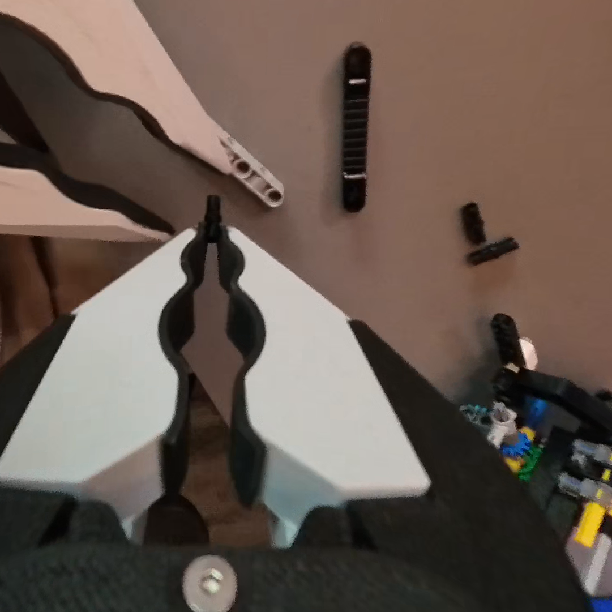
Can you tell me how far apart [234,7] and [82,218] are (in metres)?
0.09

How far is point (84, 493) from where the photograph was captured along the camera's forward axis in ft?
0.20

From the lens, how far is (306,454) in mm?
71

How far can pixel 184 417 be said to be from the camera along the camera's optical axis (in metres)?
0.07

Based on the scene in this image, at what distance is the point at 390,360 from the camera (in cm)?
9.1

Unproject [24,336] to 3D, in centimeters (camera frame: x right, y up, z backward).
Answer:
(-17.0, -1.8, -24.6)

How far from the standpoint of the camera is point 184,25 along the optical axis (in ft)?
0.45

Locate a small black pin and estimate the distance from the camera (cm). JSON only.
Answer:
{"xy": [212, 215], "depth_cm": 14.0}

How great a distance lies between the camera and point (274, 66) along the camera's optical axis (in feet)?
0.49

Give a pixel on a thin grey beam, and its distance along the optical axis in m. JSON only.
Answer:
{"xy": [252, 178], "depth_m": 0.168}

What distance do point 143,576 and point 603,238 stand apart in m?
0.20

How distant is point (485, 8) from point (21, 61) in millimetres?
153

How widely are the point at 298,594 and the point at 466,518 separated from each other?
0.088 ft

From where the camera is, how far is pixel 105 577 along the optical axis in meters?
0.05

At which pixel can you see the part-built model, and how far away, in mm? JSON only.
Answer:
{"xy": [569, 450], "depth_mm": 215}

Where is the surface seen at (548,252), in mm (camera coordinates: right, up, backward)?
(88, 22, -196)

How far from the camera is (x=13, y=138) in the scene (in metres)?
0.16
